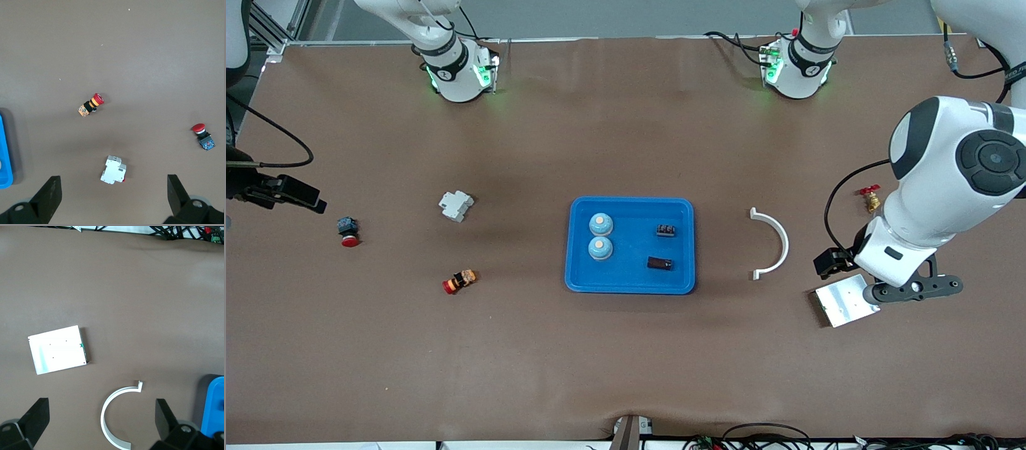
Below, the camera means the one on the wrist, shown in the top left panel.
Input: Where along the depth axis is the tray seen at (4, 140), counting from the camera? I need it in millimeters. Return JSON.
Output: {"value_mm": 589}
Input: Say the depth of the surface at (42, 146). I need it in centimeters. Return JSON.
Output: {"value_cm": 61.1}
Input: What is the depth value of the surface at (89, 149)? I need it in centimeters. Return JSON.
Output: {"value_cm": 59.3}
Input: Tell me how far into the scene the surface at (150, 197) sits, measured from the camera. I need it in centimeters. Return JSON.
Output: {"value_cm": 59.1}
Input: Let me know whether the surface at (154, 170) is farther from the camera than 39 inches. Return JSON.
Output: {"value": false}
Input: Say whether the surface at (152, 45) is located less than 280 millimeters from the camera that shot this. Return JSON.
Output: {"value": false}
